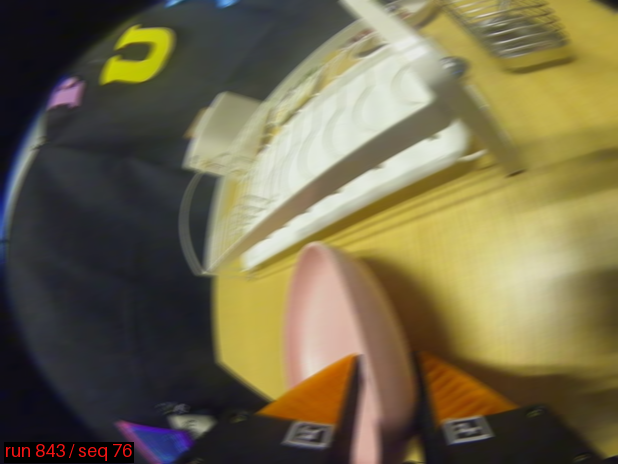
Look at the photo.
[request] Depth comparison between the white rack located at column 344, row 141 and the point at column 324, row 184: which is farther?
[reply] The white rack located at column 344, row 141
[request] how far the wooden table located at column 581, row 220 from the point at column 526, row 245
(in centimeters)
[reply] Approximately 3.6 cm
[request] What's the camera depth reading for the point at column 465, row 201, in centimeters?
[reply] Approximately 13.7 cm
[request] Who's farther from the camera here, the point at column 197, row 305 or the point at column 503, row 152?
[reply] The point at column 197, row 305
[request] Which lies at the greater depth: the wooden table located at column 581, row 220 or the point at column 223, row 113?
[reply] The point at column 223, row 113
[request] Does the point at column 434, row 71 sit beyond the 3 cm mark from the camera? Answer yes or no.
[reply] Yes
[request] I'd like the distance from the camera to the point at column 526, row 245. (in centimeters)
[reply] Approximately 10.0 cm
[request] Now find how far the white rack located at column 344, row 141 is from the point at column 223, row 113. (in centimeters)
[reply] Approximately 41.2 cm
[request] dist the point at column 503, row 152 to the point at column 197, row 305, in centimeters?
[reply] Approximately 114.1 cm
